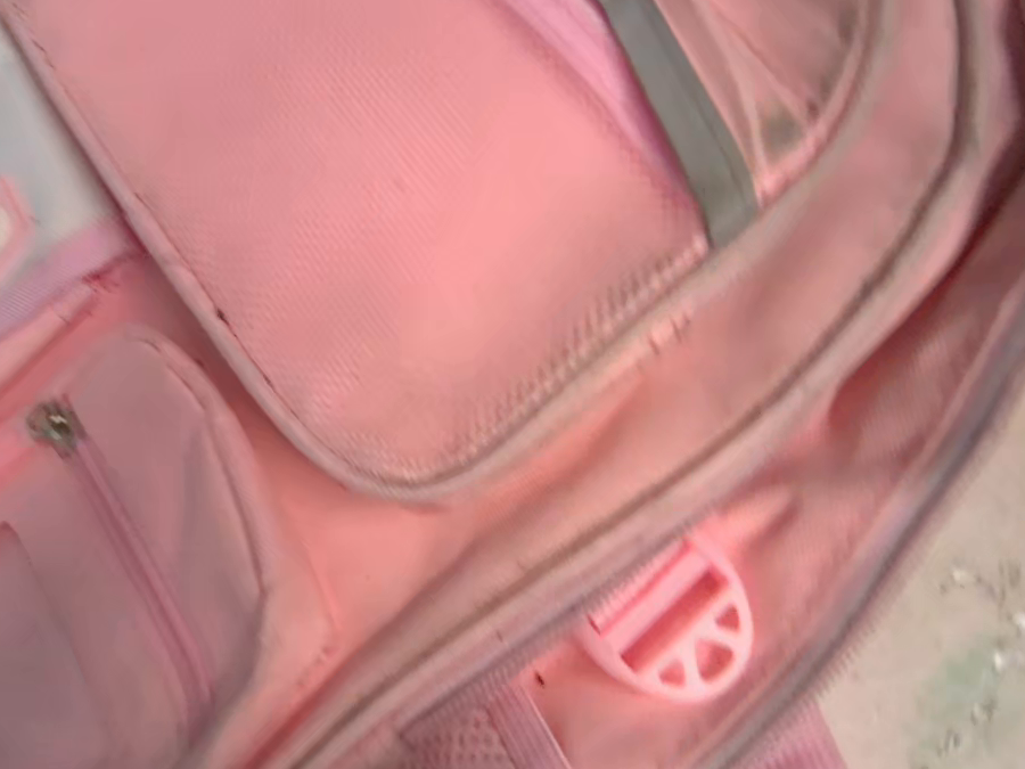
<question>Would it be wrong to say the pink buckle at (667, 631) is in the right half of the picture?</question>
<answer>No.</answer>
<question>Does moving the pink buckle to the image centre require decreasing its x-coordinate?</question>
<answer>Yes.</answer>
